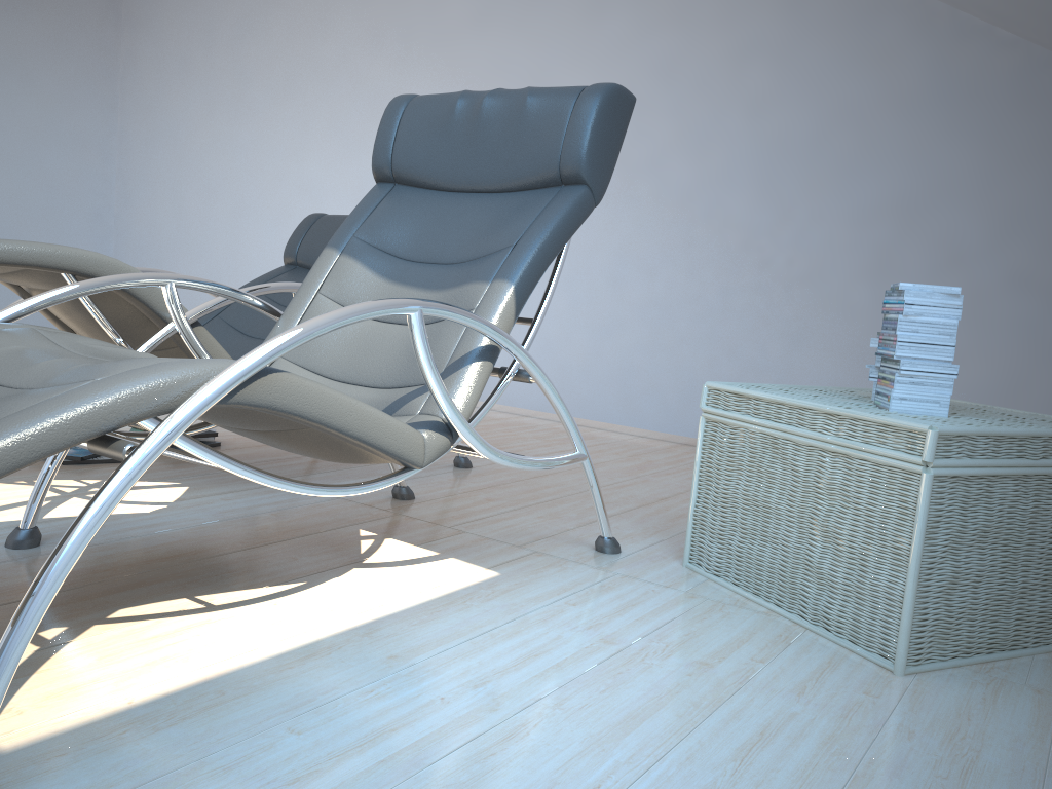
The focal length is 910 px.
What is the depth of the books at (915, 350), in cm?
211.9
